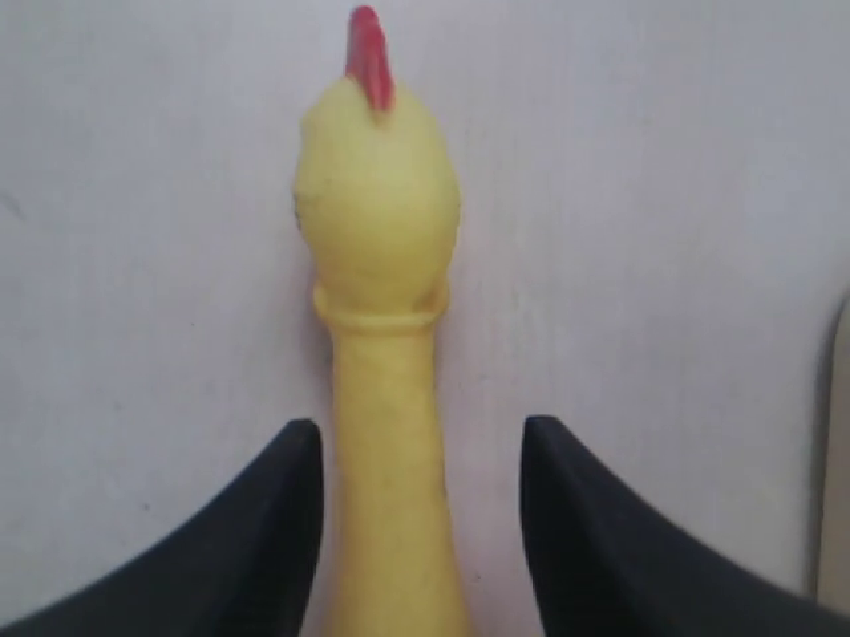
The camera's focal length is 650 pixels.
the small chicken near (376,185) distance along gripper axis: 3.1 centimetres
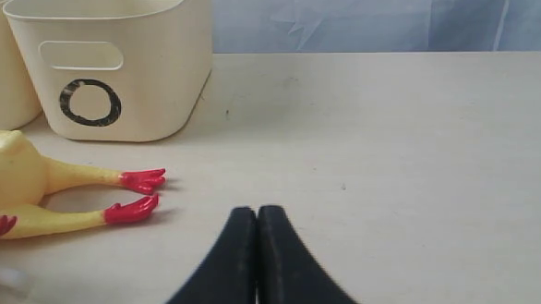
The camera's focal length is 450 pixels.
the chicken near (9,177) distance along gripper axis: 22.5 centimetres
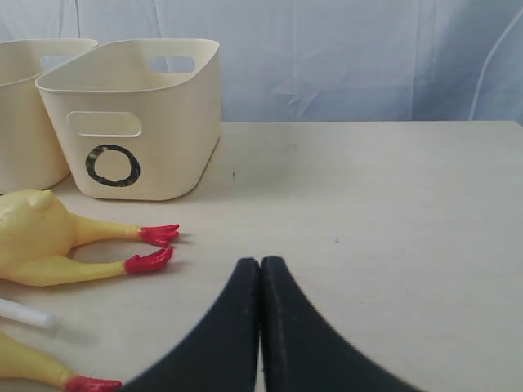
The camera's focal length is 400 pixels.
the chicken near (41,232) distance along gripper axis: 22.5 centimetres
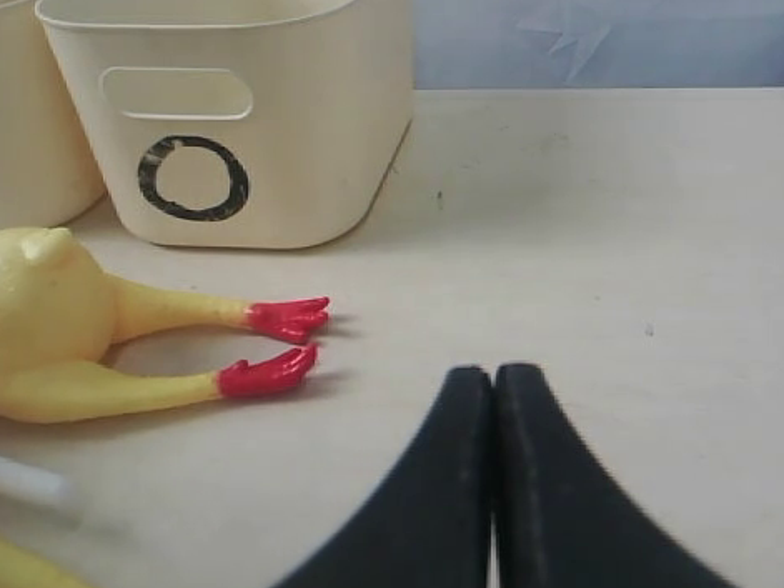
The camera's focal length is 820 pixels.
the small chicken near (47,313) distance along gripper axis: 22.6 centimetres
